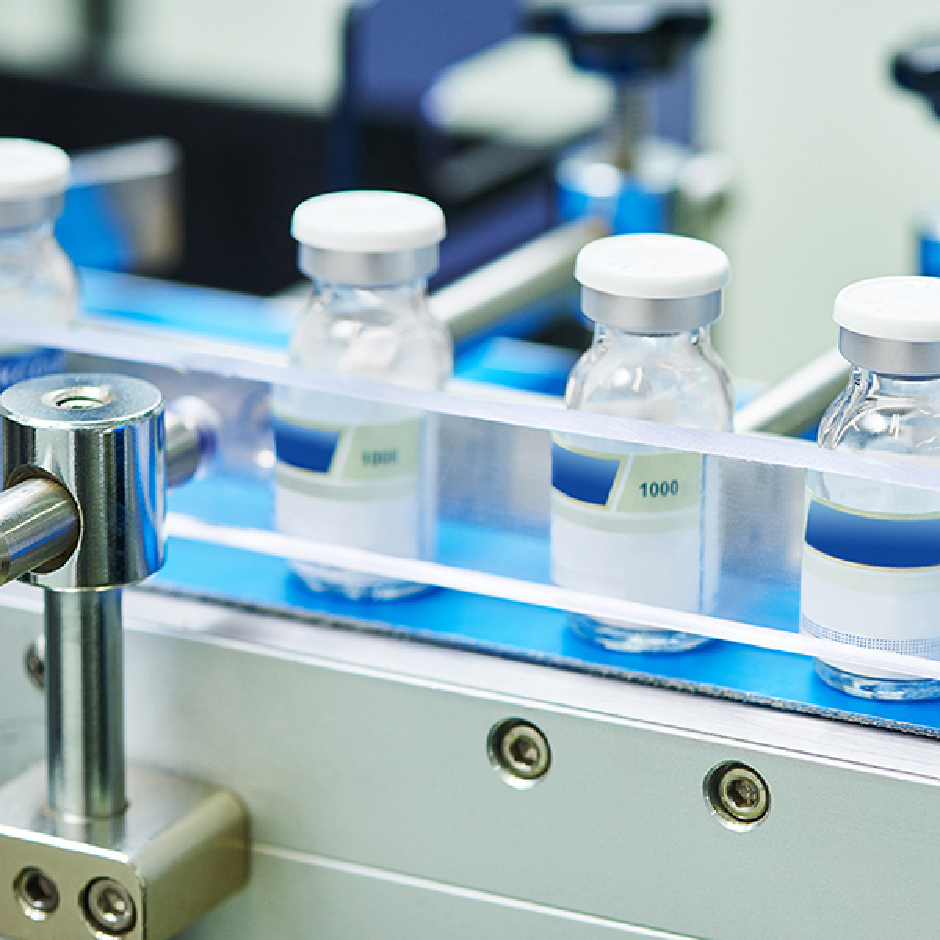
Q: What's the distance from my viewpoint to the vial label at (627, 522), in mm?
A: 314 mm
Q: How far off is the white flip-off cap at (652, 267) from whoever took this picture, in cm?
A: 31.5 cm
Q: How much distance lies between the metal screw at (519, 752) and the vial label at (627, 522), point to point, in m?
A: 0.035 m
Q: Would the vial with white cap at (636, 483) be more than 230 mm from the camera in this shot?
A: yes
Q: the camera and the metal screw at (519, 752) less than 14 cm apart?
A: no
